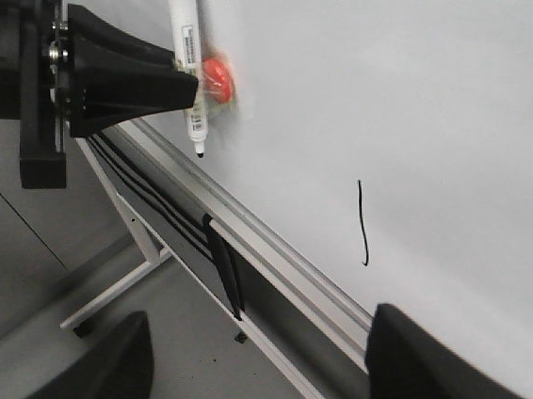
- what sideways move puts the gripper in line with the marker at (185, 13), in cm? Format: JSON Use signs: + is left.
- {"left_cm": 3.9}
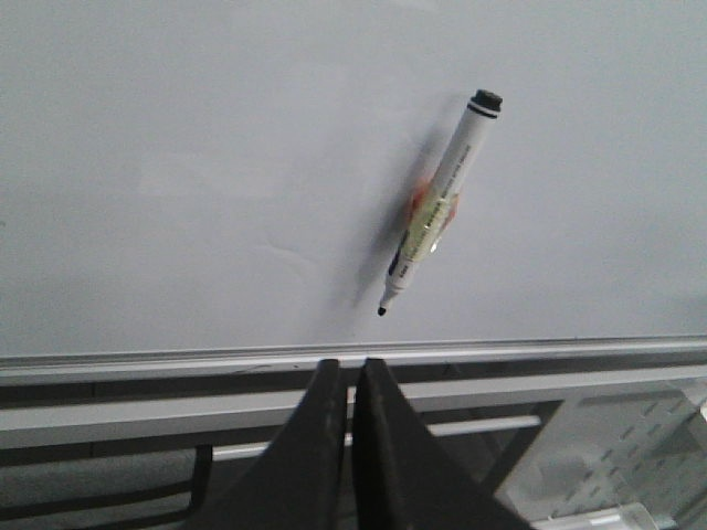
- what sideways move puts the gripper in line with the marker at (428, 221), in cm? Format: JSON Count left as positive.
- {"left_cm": -3.9}
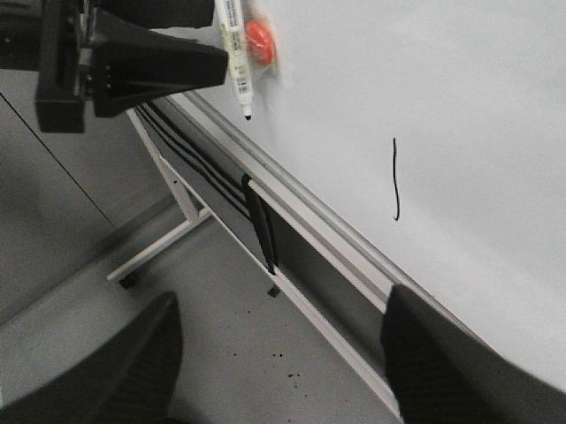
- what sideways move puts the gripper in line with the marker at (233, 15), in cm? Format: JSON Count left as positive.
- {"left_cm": 3.0}
